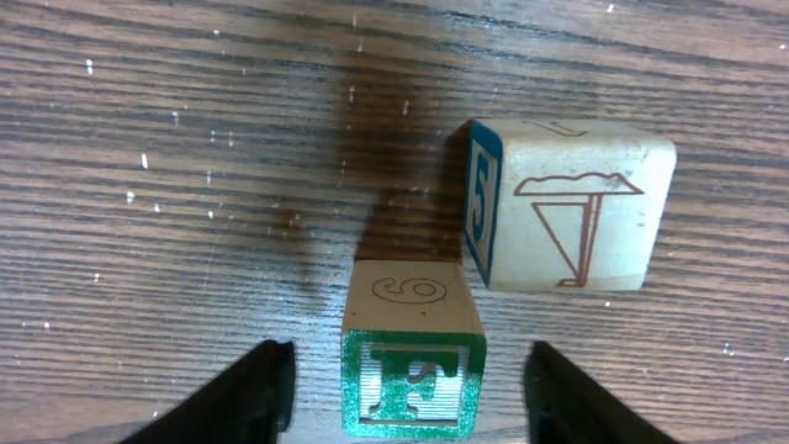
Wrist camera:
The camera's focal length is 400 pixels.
[request] Counting pixel columns from the left edge, does the green-faced cube at column 412, row 326 sit in a lower-numbered column than the red drawing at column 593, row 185?
A: no
B: yes
[reply] B: yes
[request] To blur out the red drawing for privacy, which half of the image can stay sharp, left or right?
A: right
B: left
[reply] B: left
[request] Suppose someone at the camera is told the green-faced cube at column 412, row 326 is leftward of the cream cube at column 571, row 176. Were they told the truth?
A: yes
B: no
[reply] A: yes
[request] Which way should I slide the picture under the crop box to centre the cream cube at column 571, row 176, left or right?
A: left
B: right
[reply] A: left
